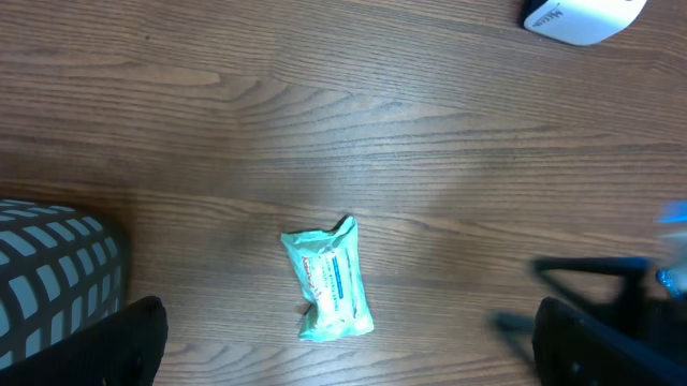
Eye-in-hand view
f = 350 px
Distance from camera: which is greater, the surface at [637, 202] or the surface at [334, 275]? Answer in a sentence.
Of the two, the surface at [637, 202] and the surface at [334, 275], the farther is the surface at [637, 202].
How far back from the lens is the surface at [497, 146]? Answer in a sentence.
Measured from the camera, the surface at [497, 146] is 391 millimetres away.
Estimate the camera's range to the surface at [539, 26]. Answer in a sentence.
The depth at the surface at [539, 26] is 363 millimetres.
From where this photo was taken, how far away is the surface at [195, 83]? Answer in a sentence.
Relative to the camera, the surface at [195, 83] sits at a depth of 340 millimetres.
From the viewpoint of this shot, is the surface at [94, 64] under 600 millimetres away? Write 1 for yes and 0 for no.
1
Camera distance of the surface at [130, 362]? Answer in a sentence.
Along the camera's viewing axis, the surface at [130, 362] is 84 millimetres out.
